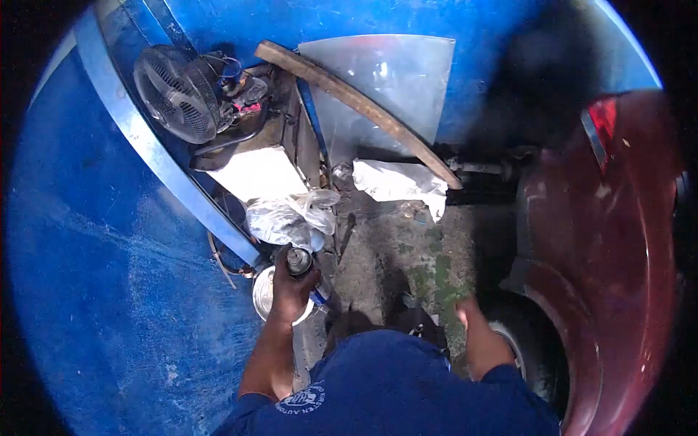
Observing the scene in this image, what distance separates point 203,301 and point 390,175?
119.9 centimetres

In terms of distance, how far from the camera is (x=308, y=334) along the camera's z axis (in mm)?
1231

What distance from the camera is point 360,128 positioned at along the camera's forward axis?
1.38 m

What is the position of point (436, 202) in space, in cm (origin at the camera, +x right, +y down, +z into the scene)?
(58.4, -17.5, 143.1)

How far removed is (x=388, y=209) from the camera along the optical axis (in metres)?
1.49

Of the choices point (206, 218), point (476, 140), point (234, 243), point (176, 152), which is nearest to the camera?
point (176, 152)

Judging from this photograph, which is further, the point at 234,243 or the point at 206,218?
the point at 234,243

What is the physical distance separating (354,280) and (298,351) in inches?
23.08

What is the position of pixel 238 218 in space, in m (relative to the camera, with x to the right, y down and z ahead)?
(-0.574, -0.048, 1.054)

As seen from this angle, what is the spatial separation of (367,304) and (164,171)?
1.25m

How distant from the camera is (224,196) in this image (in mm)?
1028

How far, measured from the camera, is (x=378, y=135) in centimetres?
138.7

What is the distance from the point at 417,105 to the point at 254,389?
2031mm

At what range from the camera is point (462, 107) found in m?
1.08

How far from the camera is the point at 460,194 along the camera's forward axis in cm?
148.6

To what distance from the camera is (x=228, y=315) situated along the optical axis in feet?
2.96

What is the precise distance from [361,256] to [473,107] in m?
1.22

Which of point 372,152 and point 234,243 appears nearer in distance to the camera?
point 234,243

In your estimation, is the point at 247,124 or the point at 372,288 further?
the point at 372,288

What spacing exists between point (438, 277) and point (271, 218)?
1044 millimetres

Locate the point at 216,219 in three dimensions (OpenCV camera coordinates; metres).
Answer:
(-0.584, -0.036, 0.852)

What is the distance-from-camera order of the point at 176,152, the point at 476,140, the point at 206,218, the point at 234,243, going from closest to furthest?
the point at 176,152 < the point at 206,218 < the point at 234,243 < the point at 476,140

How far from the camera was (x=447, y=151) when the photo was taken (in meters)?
1.35
